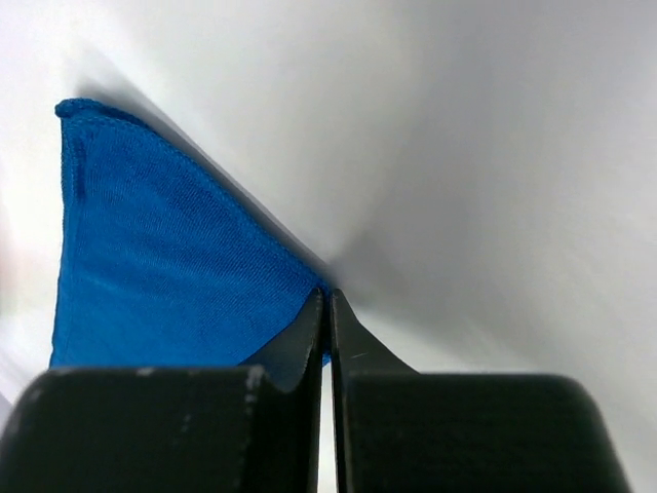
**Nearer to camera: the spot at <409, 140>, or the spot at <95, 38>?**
The spot at <409, 140>.

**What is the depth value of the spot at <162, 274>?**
Approximately 191 mm.

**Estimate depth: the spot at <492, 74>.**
Approximately 96 mm.

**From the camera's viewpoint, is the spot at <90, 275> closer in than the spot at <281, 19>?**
No.

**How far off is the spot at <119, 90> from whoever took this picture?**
Approximately 161 mm.

